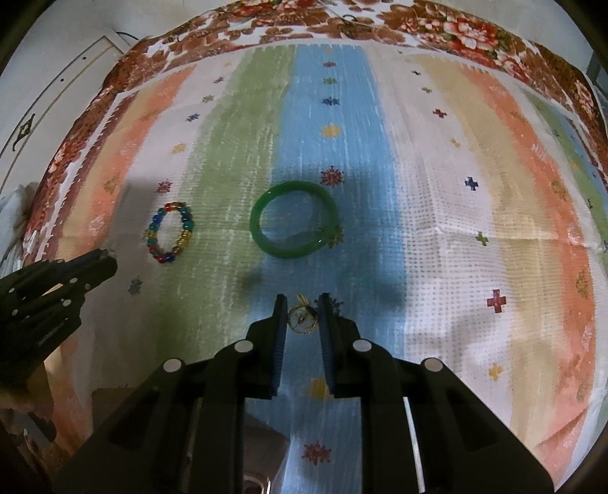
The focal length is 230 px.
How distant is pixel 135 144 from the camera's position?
0.927 ft

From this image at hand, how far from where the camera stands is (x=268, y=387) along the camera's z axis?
0.06 meters

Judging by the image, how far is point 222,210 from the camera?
8.34 inches

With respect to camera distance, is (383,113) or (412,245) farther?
(383,113)

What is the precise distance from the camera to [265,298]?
0.578ft

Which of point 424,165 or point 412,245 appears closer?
point 412,245

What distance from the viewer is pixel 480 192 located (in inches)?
7.21

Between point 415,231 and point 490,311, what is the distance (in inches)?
3.90

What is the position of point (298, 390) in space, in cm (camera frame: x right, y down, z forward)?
(-0.4, 10.6, 14.7)

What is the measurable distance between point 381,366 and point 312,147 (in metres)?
0.21

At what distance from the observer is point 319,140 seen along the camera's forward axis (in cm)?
22.8

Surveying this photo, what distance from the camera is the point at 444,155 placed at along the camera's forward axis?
0.666 ft

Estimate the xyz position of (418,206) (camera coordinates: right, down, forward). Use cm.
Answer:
(10.1, -3.4, 18.6)

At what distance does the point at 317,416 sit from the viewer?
13.7cm

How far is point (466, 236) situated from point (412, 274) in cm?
6.8

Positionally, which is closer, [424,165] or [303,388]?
[303,388]

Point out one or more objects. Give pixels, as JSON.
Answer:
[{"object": "small gold ring", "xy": [301, 319]}]

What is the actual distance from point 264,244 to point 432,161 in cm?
18.5
